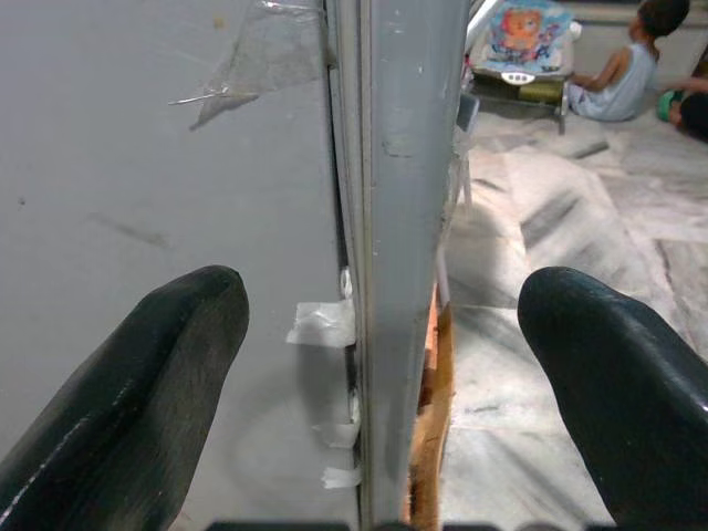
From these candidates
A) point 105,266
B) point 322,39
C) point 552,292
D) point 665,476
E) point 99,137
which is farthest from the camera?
point 105,266

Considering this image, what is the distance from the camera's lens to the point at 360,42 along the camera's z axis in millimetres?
123

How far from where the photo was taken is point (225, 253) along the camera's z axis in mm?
190

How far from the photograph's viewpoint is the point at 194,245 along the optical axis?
0.188 m

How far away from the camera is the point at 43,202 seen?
182 millimetres

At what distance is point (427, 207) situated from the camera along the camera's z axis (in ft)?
0.518

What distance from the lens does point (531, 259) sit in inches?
48.40

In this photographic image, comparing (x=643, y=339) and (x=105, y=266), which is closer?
(x=643, y=339)

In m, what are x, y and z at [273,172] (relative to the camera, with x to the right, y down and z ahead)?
(-0.029, -0.033, 0.160)

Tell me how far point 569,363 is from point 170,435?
0.069 metres

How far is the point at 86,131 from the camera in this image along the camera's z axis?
154 millimetres

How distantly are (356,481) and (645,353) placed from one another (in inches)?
13.08

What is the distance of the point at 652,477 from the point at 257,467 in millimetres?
339

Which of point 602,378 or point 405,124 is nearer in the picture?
point 602,378

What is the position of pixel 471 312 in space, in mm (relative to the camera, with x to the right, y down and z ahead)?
(277, 116, 1096)

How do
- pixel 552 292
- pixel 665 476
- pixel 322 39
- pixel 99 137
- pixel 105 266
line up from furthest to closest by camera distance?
pixel 105 266 → pixel 99 137 → pixel 322 39 → pixel 552 292 → pixel 665 476

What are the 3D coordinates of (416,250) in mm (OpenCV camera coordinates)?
(23, -5, 175)

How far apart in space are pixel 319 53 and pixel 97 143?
86mm

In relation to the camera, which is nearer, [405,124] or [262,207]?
[405,124]

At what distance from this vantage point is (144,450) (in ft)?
0.204

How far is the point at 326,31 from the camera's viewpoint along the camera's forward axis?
126 millimetres

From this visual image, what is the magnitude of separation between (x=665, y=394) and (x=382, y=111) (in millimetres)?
103

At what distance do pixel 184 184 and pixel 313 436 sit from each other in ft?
0.672
